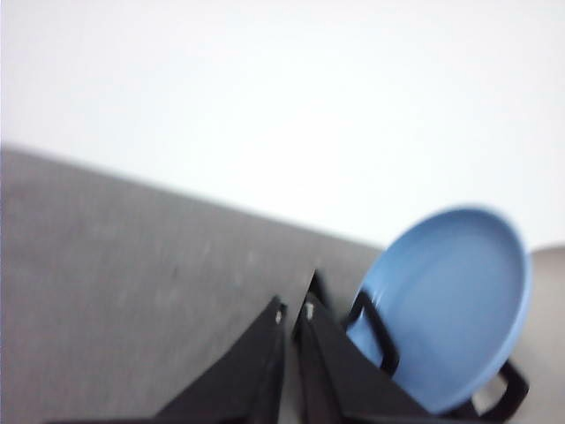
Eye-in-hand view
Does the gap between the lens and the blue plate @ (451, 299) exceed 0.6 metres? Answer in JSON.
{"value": false}
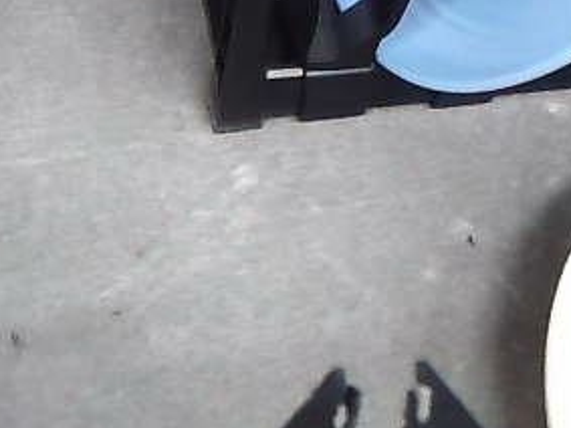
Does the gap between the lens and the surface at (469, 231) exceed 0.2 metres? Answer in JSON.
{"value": true}
